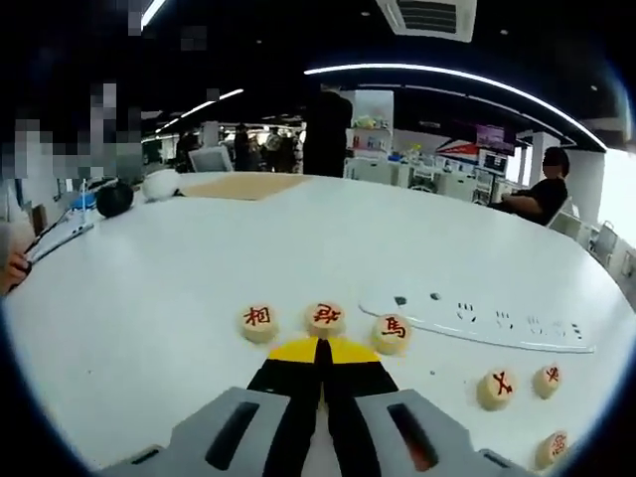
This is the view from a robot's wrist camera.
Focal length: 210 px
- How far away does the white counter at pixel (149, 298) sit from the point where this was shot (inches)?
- The estimated depth of the white counter at pixel (149, 298) from the camera is 5.5 inches.
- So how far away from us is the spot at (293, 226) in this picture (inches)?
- The range from the camera to the spot at (293, 226) is 12.1 inches.
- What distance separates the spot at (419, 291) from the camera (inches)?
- The range from the camera to the spot at (419, 291) is 6.7 inches.
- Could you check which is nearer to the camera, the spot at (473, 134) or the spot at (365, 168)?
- From the camera's viewpoint, the closer of the spot at (473, 134) and the spot at (365, 168) is the spot at (365, 168).
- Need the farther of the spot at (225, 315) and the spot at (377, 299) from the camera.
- Comparing the spot at (377, 299) and the spot at (225, 315), the more distant object is the spot at (377, 299).
